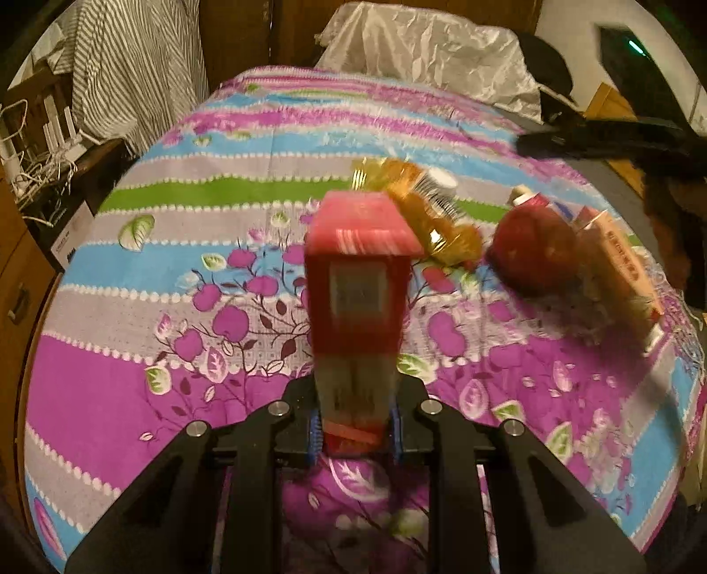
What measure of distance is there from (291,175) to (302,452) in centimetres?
24.1

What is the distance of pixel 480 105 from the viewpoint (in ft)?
2.64

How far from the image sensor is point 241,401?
0.11 metres

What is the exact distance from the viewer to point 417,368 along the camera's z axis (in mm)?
134

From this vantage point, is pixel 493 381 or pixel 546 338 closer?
pixel 493 381

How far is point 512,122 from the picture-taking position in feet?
2.41

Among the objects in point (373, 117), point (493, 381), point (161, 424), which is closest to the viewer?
point (161, 424)

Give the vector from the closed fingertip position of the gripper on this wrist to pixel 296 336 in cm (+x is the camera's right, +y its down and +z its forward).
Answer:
(-3.0, -1.2, 0.4)

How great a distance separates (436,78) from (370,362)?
5.072 feet

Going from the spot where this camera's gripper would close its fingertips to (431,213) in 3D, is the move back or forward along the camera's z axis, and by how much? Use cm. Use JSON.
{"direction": "forward", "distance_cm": 4.0}

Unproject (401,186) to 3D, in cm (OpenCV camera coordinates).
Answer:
(3.1, -7.3, 17.7)

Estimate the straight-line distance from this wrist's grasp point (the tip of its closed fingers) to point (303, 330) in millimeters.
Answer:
31

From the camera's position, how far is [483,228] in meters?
0.24

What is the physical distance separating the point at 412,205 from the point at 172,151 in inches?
12.10

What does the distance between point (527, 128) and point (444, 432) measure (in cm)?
118.5

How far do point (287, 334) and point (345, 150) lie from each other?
9.77 inches

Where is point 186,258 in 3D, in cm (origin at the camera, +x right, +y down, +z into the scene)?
(-11.4, -2.2, 15.6)

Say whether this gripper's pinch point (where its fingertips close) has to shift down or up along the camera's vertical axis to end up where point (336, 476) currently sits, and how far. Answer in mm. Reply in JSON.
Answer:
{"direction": "down", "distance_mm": 42}

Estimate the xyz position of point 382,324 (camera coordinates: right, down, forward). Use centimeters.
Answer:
(0.6, 0.8, 6.4)

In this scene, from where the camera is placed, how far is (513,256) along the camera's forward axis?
184 millimetres

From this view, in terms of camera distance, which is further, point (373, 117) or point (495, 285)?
point (373, 117)

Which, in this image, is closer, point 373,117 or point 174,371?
point 174,371

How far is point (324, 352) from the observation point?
69mm

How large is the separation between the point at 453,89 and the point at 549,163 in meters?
0.97

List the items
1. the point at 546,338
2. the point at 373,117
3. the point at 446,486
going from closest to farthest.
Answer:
the point at 446,486, the point at 546,338, the point at 373,117

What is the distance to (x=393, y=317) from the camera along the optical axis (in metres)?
0.06

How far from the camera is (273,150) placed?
0.903ft
